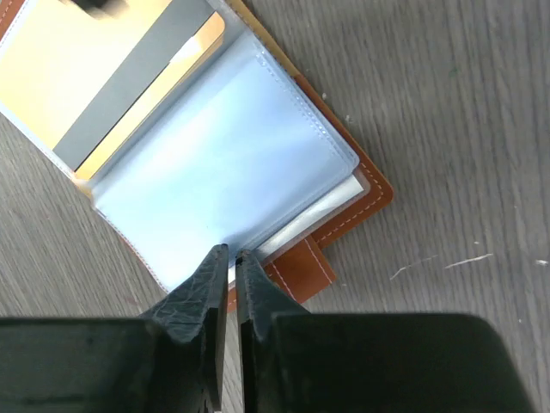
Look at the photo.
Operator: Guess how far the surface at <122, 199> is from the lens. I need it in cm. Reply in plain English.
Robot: The surface at <122, 199> appears at a camera distance of 14.8 cm.
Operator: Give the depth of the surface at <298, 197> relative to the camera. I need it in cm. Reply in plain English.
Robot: The distance between the lens and the surface at <298, 197> is 13.5 cm.
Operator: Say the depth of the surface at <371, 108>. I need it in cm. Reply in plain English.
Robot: The z-distance from the camera to the surface at <371, 108> is 13.9 cm.
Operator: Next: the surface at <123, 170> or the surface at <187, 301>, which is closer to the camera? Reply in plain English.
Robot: Of the surface at <123, 170> and the surface at <187, 301>, nearest the camera position is the surface at <187, 301>.
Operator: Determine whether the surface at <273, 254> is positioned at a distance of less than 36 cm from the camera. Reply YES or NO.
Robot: YES
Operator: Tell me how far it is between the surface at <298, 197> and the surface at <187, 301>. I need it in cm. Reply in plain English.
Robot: The 3D distance between the surface at <298, 197> and the surface at <187, 301> comes to 6.1 cm.
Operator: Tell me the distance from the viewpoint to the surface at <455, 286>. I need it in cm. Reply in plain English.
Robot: The camera sees the surface at <455, 286> at a depth of 15.7 cm.
